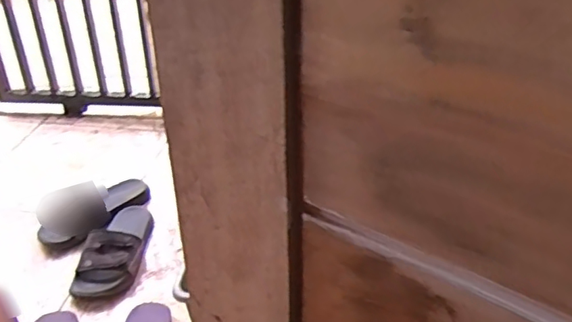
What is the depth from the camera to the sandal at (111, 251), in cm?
112.4
